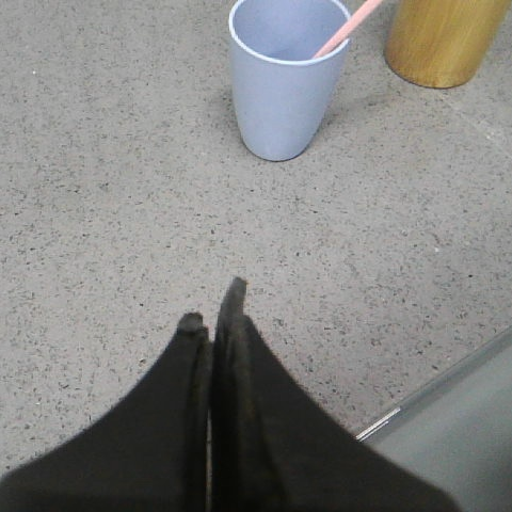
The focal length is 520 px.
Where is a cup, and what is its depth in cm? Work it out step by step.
Position in the image: (283, 88)
Opposite edges: (232, 80), (336, 80)
Span in pixels = 336 - 232 = 104 px
True span: about 6.9 cm
Distance = focal length * true span / span in pixels = 520 * 6.9 / 104 = 34.5 cm
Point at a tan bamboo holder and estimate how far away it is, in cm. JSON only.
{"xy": [440, 40], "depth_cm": 41.4}
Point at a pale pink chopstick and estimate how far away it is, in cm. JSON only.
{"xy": [338, 42], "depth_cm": 32.4}
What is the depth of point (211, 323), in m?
0.334
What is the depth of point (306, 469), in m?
0.063
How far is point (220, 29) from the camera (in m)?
0.495
